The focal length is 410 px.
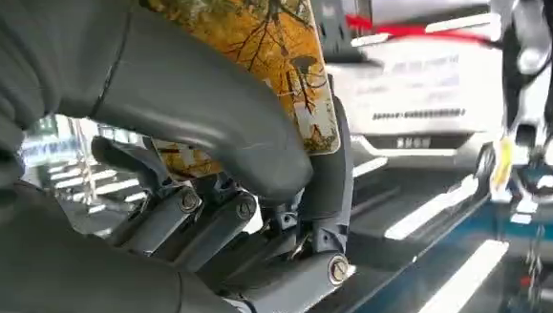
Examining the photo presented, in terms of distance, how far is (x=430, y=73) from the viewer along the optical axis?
7.477 m

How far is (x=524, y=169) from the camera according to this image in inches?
67.03

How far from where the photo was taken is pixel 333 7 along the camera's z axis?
1342 millimetres

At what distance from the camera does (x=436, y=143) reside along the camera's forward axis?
24.985 ft

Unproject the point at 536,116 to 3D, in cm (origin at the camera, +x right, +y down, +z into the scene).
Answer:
(99.4, -15.4, 151.1)

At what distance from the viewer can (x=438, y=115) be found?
7498 millimetres

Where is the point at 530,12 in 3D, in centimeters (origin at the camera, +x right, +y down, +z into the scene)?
(92.0, -52.3, 145.3)

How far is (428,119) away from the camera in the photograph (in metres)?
7.665

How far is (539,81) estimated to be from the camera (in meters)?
1.475

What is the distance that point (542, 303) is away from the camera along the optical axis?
1.770 metres

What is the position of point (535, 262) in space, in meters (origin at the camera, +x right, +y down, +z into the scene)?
(1.226, 0.503, 1.827)

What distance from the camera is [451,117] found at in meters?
7.350
